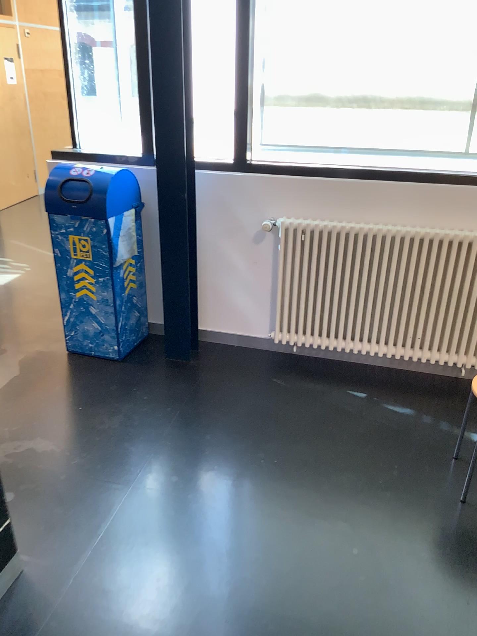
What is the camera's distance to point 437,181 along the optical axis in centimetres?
265

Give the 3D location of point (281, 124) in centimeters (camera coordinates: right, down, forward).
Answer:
(24, -103, 292)

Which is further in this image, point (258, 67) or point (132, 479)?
point (258, 67)

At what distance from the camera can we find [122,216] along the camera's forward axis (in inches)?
116

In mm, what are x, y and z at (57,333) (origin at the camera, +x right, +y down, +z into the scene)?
(-1153, 140, 3381)

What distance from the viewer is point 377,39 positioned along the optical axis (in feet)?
8.59

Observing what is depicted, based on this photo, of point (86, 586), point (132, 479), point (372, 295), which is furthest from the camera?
point (372, 295)

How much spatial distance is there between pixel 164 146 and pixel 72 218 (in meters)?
0.63

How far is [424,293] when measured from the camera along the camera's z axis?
2.80 meters

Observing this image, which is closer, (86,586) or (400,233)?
(86,586)

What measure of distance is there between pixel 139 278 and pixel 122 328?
1.03 feet

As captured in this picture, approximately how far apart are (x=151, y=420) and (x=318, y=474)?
845mm

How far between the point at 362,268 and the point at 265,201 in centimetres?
64

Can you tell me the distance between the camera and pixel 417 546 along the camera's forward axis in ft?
6.30

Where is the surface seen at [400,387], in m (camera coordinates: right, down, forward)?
(0.89, 0.42, 2.90)

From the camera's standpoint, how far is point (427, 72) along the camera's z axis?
103 inches

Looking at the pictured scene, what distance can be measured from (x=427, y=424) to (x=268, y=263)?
3.95 ft

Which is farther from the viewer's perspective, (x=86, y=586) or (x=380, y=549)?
(x=380, y=549)

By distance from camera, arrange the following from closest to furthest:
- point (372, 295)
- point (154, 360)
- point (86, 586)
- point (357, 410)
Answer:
1. point (86, 586)
2. point (357, 410)
3. point (372, 295)
4. point (154, 360)

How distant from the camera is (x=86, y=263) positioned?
113 inches

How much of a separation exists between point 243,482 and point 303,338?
1121mm

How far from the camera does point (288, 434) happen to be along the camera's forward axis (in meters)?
2.50

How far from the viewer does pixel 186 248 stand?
9.37 feet
